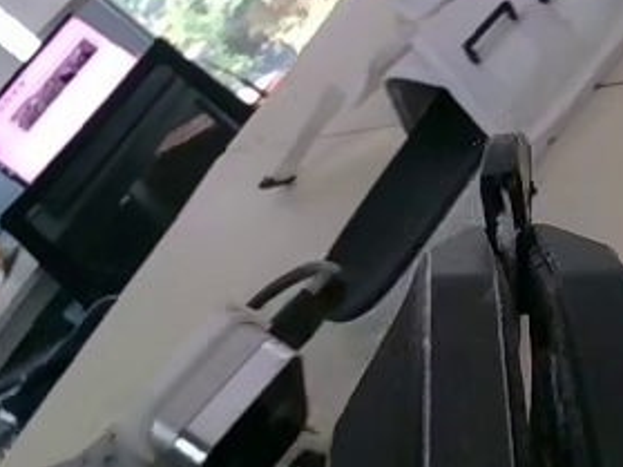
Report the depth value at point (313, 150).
65 centimetres

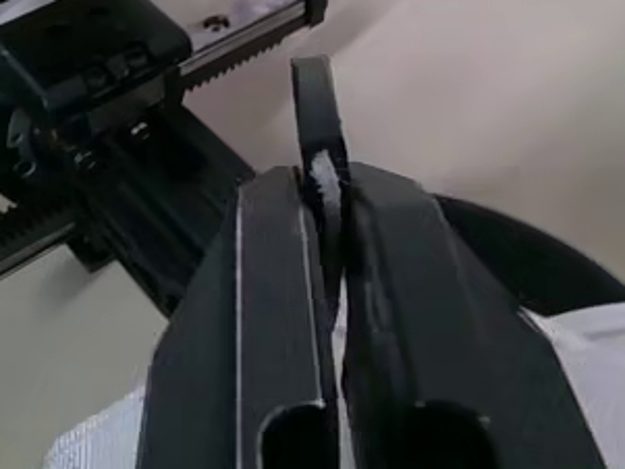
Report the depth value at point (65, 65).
17 centimetres

